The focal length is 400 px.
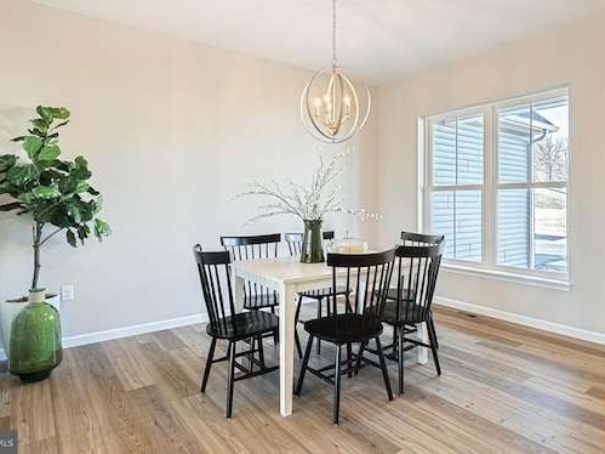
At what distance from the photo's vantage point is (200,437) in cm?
214

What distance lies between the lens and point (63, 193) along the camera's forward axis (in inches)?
118

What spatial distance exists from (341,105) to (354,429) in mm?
2175

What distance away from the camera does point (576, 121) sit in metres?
3.37

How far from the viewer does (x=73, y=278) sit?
3523mm

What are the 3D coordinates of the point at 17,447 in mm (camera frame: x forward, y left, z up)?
(2103, 1395, -1084)

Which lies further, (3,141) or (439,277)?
(439,277)

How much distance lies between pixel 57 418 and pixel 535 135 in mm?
4381

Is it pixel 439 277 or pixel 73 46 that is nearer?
pixel 73 46

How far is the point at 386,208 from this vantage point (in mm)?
5298

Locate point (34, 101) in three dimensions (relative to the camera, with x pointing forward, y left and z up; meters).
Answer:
(3.35, 2.09, 0.99)

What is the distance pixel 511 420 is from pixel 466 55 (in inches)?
141

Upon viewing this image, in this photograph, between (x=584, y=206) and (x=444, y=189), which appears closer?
(x=584, y=206)

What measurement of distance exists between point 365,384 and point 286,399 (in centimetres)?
63

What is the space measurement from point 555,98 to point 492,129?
0.65m

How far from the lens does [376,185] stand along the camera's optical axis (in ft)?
17.7

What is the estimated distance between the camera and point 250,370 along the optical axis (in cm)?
279

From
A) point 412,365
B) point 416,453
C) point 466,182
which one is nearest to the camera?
point 416,453

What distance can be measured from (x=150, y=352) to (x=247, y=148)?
86.4 inches

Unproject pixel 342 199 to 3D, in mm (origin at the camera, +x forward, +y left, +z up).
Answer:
(5124, -520, 347)

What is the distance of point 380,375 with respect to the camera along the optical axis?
282 centimetres

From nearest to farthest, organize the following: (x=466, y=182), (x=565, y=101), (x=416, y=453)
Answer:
(x=416, y=453) < (x=565, y=101) < (x=466, y=182)

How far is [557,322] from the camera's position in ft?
11.7
